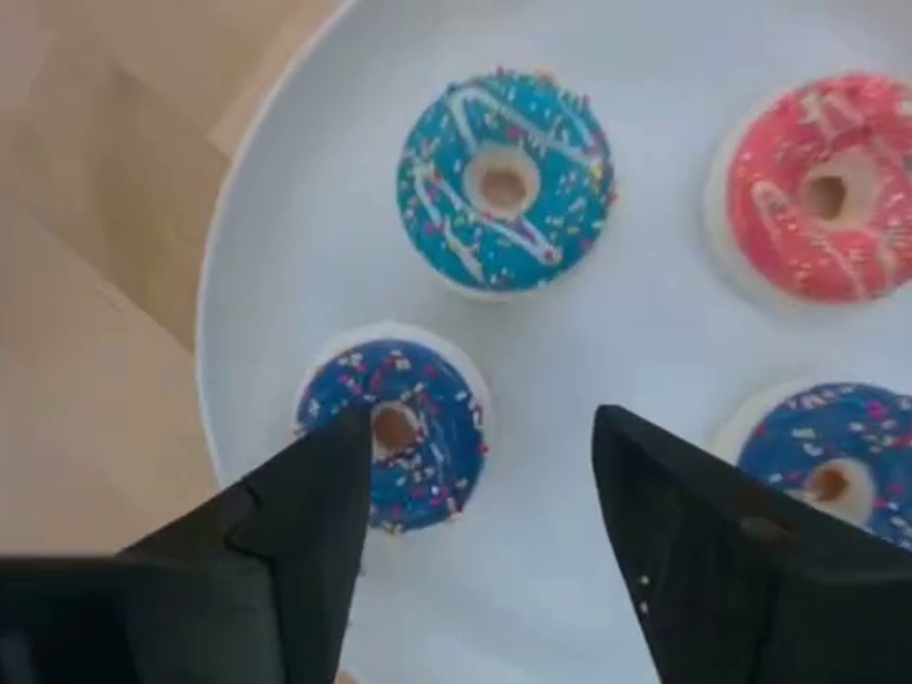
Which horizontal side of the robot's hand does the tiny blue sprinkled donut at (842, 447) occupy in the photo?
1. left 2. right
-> 2
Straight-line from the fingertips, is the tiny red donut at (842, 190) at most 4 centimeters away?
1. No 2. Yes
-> 1
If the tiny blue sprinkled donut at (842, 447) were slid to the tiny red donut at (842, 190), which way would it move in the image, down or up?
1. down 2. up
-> 2
